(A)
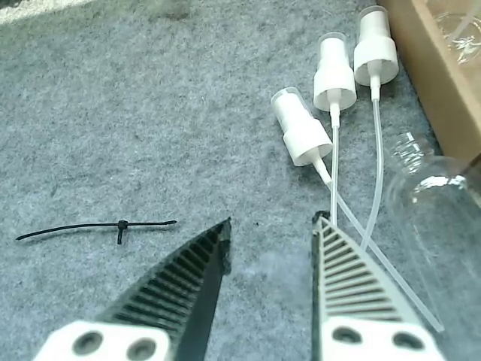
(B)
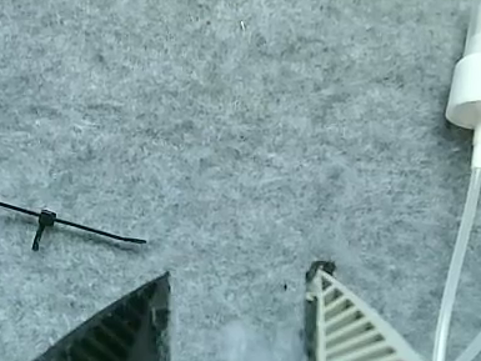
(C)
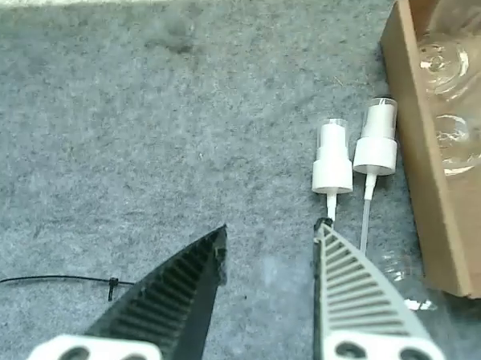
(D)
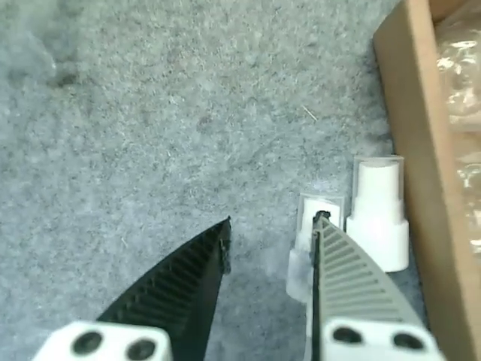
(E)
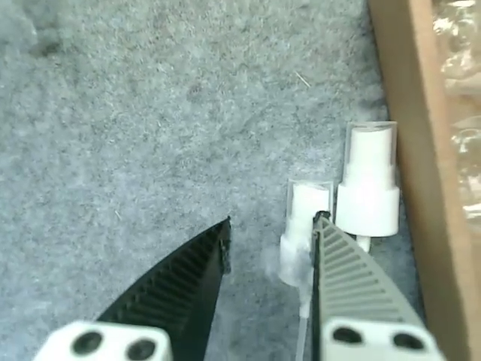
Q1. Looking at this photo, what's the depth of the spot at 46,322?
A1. 16.9 cm.

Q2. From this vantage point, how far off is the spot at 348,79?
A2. 13.1 cm.

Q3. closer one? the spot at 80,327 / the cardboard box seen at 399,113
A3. The spot at 80,327.

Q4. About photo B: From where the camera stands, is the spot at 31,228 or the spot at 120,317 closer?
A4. The spot at 120,317.

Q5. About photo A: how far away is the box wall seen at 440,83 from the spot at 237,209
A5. 11.8 cm.

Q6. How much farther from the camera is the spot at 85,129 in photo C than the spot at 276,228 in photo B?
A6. 5.6 cm.

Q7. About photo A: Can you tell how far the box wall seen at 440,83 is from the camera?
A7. 15.9 cm.

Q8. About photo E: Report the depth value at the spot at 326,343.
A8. 7.1 cm.

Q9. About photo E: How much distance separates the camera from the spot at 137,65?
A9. 13.7 cm.

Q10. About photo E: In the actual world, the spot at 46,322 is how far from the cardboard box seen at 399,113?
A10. 18.5 cm.

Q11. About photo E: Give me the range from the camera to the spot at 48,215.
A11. 15.5 cm.

